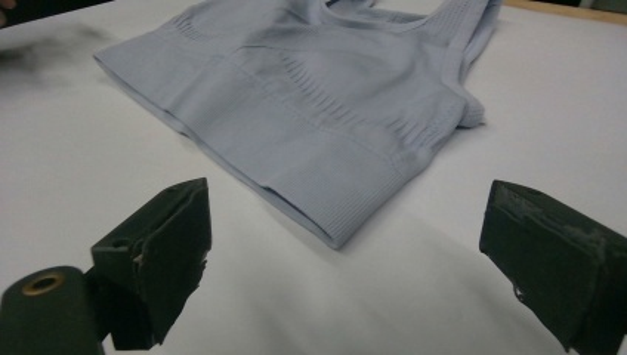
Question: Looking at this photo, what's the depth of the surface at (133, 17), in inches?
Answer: 17.3 in

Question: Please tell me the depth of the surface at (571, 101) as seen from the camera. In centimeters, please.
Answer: 22.4 cm

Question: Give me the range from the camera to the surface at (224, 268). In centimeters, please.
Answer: 15.3 cm

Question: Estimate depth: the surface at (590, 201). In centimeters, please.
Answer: 16.2 cm

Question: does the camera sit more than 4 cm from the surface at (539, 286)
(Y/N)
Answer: Y

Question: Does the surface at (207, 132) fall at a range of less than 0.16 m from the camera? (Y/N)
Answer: N

